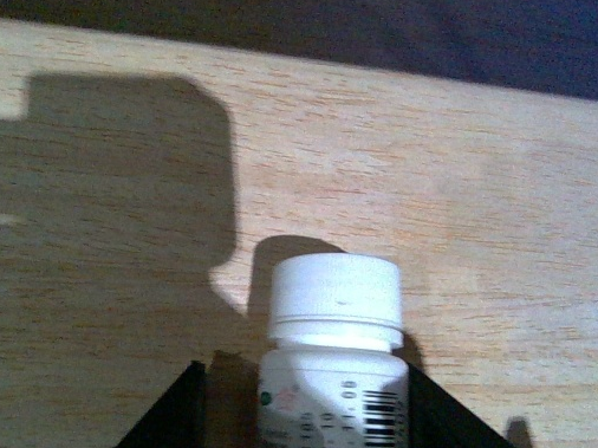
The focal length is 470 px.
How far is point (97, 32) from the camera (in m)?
0.123
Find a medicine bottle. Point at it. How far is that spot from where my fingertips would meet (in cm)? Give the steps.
Where the fingertips would meet: pixel (299, 381), depth ≈ 10.0 cm
Medicine bottle: pixel (333, 435), depth ≈ 8.4 cm
Ahead = object depth − fingertip depth = 8.4 − 10.0 = -1.6 cm
Right of the fingertips ≈ 0.5 cm
Down from the fingertips ≈ 0.6 cm
Straight-line distance = √(ahead² + right² + down²) = √((-1.6)² + 0.5² + 0.6²) = 1.8 cm
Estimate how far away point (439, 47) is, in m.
0.144
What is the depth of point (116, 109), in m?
0.119
